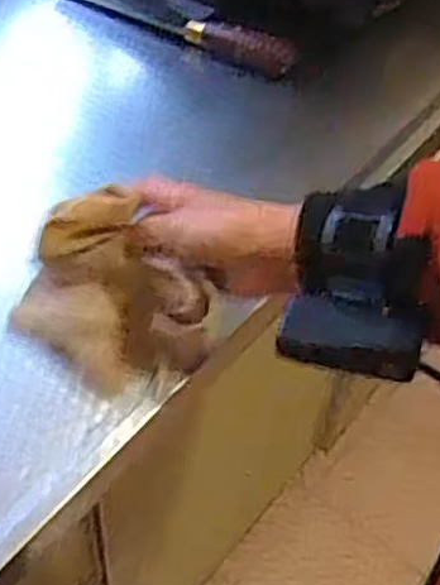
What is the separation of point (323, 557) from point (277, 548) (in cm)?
6.6

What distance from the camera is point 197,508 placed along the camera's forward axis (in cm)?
118.9

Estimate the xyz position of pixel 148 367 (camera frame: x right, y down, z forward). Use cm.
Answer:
(-4.8, 4.9, 53.4)

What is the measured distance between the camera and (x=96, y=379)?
533mm

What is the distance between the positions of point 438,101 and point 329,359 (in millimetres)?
352

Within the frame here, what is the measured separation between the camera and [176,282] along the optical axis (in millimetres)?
495

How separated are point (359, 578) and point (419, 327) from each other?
87.7 cm

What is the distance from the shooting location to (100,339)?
0.532 meters

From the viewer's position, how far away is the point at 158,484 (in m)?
1.176

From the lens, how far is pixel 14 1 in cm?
103.1

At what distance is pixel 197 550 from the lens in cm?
118.4

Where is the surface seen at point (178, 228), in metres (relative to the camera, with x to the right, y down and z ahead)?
(-0.025, -0.038, 0.486)

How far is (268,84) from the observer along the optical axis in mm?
749

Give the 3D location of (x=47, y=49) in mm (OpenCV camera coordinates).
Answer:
(-237, -331, 1099)

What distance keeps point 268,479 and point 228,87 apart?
64.5cm

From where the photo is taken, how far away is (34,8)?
1.044m
